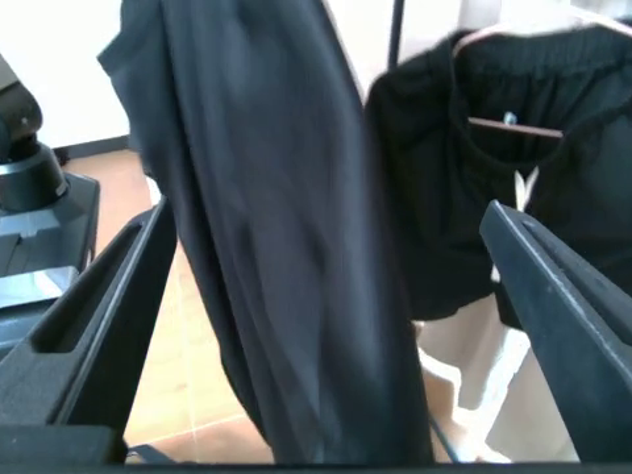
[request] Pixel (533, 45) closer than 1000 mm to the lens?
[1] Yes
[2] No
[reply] [1]
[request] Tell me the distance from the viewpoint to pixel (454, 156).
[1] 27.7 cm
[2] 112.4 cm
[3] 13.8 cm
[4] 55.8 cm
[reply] [4]
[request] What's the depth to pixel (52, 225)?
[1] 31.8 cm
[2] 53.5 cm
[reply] [2]
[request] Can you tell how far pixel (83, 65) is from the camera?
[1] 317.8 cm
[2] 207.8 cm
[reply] [2]
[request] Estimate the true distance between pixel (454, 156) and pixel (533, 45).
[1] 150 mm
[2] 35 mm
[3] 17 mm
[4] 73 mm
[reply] [1]
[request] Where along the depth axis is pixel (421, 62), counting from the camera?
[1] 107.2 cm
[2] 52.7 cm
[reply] [2]
